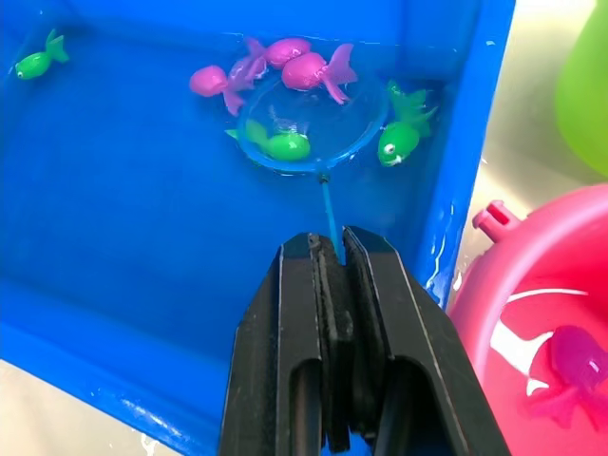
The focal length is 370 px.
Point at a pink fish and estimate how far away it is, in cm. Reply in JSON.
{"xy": [570, 366], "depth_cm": 14.7}
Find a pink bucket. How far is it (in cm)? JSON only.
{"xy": [541, 313], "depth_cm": 15.6}
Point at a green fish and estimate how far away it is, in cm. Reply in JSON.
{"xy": [284, 144], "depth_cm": 17.4}
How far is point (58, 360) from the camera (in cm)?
11.0
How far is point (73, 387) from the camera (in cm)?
10.4
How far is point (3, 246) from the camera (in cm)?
20.5
